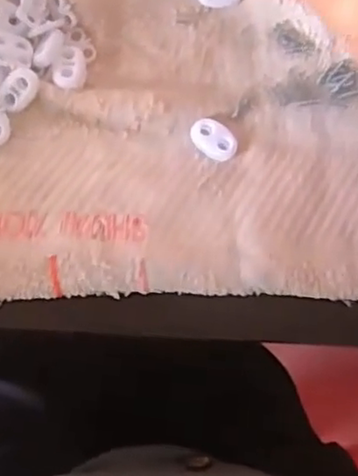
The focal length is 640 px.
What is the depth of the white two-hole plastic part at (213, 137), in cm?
28.8
